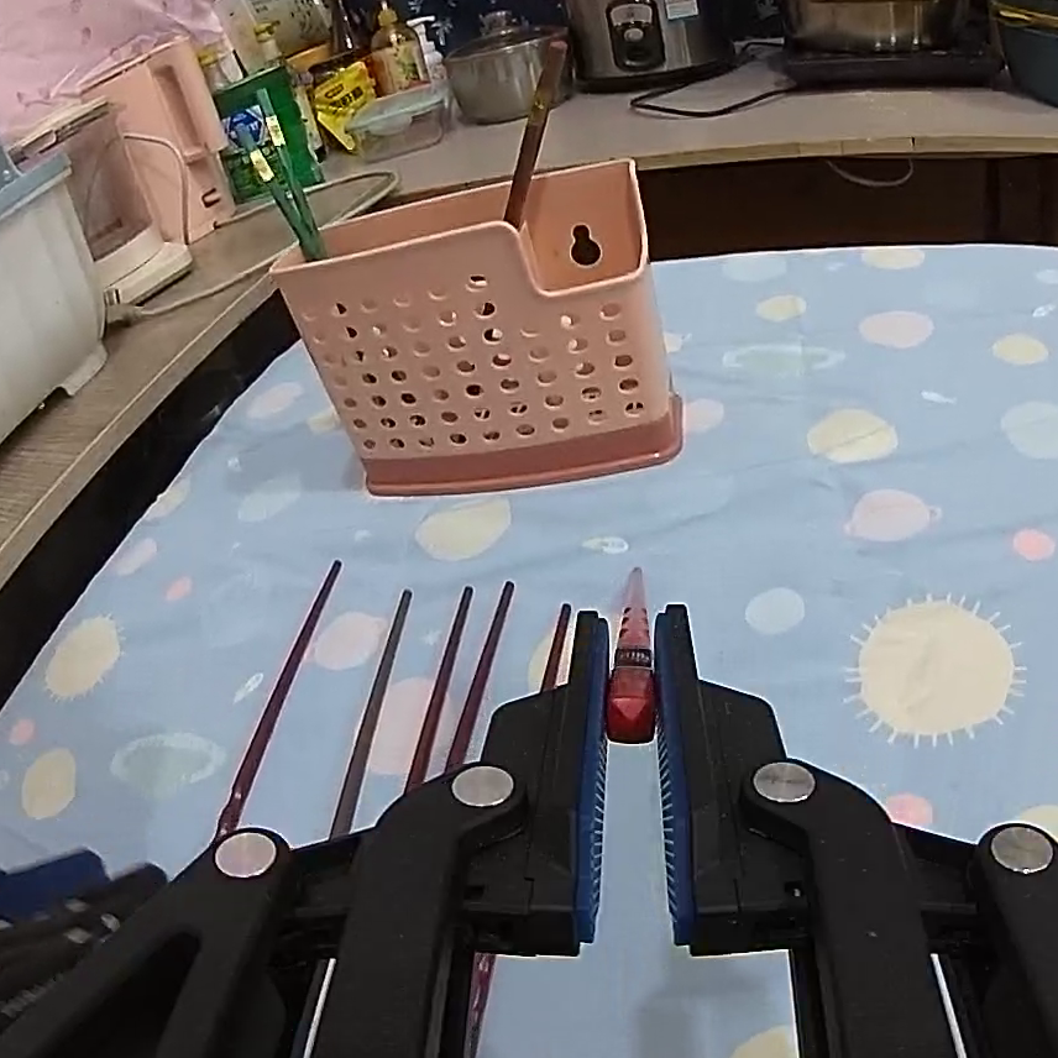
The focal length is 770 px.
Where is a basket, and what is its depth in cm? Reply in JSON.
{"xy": [481, 356], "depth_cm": 36.3}
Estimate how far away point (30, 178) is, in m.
0.413
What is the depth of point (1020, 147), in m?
0.649
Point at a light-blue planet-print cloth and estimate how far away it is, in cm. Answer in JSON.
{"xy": [954, 517], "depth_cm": 32.3}
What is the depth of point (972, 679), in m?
0.258
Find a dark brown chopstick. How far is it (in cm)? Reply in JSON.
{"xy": [275, 701], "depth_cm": 31.6}
